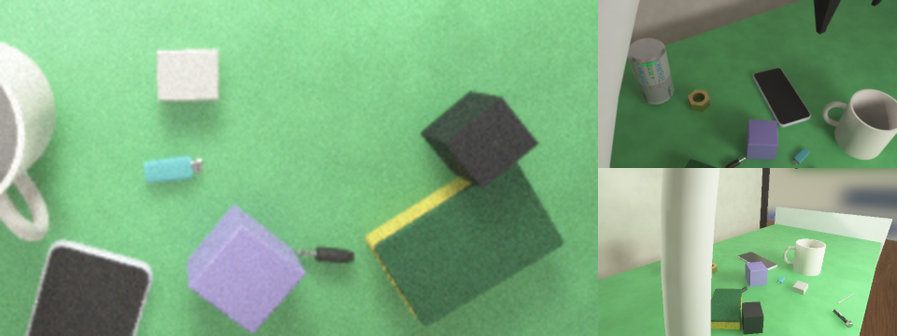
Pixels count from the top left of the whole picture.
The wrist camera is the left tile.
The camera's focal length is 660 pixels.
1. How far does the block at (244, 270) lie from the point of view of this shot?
Approx. 39.4 centimetres
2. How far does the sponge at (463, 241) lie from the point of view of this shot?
Approx. 44.4 centimetres
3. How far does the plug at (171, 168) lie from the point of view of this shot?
Approx. 41.7 centimetres
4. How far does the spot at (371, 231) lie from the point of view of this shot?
Approx. 45.8 centimetres
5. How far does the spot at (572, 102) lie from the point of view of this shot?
Approx. 46.5 centimetres
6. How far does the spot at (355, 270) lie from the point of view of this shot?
Approx. 46.2 centimetres
